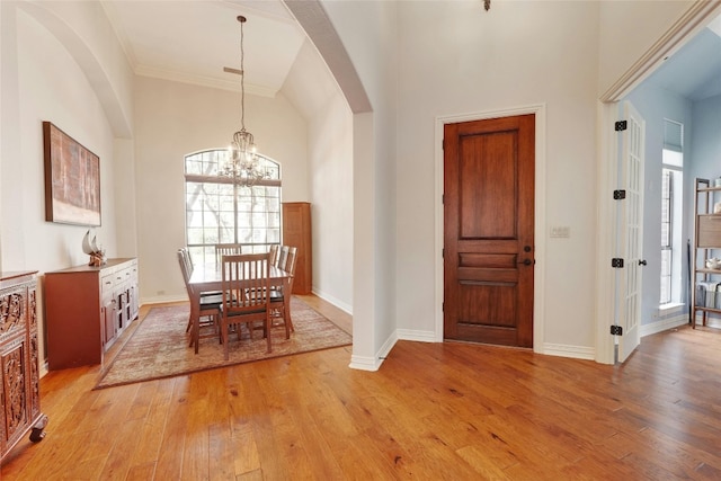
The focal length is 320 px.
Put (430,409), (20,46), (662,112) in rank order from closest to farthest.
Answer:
(430,409) < (20,46) < (662,112)

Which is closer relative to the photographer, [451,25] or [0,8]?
[0,8]

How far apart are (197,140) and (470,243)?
5.08 metres

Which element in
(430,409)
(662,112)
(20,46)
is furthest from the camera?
(662,112)

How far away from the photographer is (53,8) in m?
2.79

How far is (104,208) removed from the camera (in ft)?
14.9

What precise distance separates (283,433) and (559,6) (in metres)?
4.08

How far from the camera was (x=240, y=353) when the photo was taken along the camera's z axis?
3.17 meters

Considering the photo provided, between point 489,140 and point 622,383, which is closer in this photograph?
point 622,383

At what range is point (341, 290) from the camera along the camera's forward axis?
509 centimetres

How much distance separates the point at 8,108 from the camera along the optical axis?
7.91ft

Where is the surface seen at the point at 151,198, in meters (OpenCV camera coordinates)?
(-3.58, -0.71, 5.52)

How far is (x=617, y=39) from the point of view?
2.52 m

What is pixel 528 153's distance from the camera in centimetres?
309

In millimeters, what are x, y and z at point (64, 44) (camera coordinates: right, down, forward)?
(-3036, -2013, 3311)

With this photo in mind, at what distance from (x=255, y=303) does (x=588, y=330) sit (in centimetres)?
313

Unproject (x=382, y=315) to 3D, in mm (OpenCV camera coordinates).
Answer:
(212, 728, 3109)

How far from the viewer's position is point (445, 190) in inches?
134

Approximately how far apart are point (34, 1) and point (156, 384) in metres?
3.20

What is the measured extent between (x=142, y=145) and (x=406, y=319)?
5191 millimetres

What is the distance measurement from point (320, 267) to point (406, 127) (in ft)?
10.9

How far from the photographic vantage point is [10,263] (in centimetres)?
240
